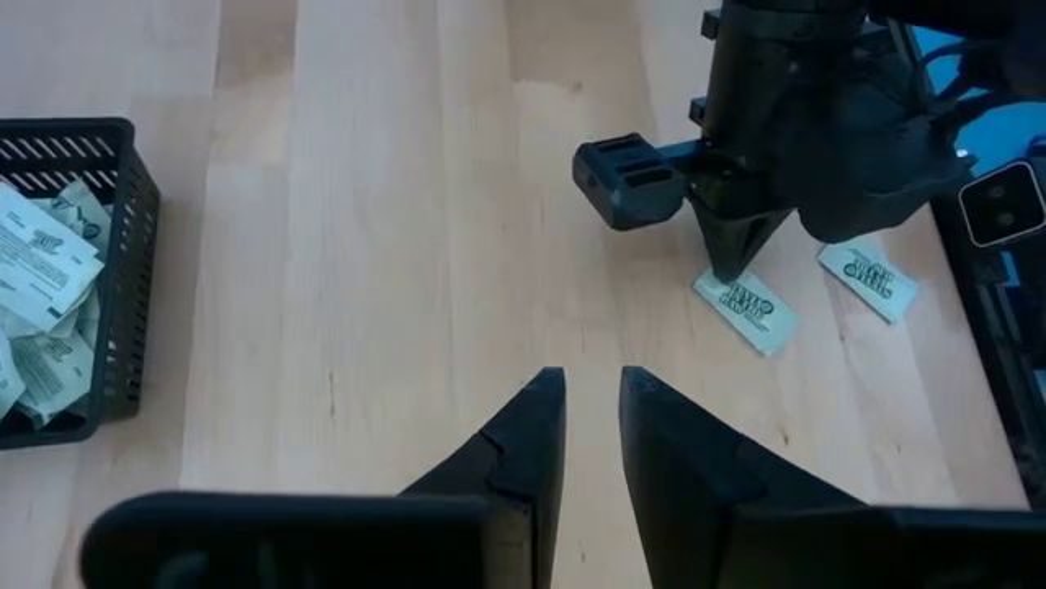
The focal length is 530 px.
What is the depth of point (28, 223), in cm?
24.4
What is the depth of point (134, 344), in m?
0.262
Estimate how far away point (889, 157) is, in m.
0.205
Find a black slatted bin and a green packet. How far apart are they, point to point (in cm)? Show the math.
Black slatted bin: pixel (56, 149), depth: about 26.5 cm
Green packet: pixel (742, 300), depth: about 32.2 cm
Difference across the image: about 37.7 cm
Depth difference = 32.2 - 26.5 = 5.7 cm
Straight-line distance = sqrt(difference across the image^2 + depth difference^2) = sqrt(37.7^2 + 5.7^2) = 38.1 cm
